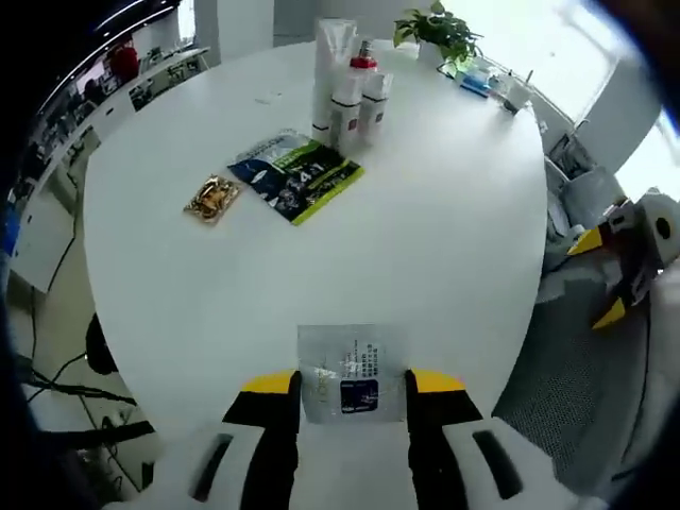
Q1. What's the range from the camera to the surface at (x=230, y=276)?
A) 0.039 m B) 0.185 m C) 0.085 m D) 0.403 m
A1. B

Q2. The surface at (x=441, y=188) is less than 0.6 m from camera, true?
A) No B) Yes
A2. B

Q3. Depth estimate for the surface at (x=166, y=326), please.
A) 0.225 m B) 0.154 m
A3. B

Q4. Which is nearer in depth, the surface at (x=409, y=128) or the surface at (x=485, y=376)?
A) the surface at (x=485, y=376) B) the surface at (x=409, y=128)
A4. A

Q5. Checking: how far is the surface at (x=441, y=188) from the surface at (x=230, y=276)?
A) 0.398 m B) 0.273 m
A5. B

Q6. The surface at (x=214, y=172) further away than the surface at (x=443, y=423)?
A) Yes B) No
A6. A

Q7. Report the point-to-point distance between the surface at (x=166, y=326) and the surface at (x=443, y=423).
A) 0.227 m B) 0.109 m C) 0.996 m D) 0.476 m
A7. A

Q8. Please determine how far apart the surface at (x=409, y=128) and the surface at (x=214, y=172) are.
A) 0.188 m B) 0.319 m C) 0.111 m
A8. B

